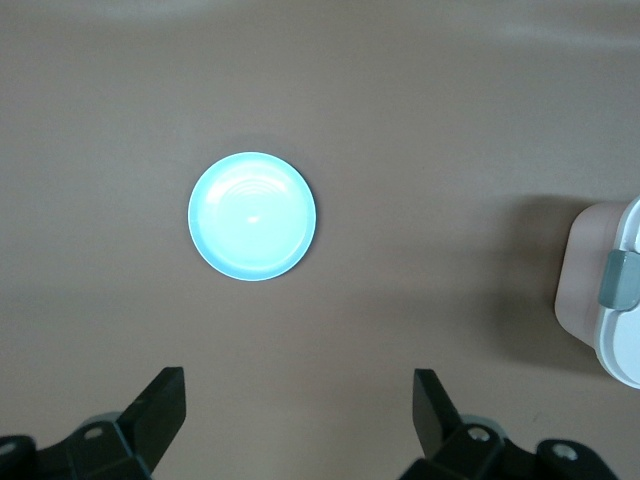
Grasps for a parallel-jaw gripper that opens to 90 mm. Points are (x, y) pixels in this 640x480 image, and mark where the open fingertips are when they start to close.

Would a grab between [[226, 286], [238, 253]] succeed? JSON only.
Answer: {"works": true}

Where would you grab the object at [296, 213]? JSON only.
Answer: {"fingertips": [[244, 147], [252, 209]]}

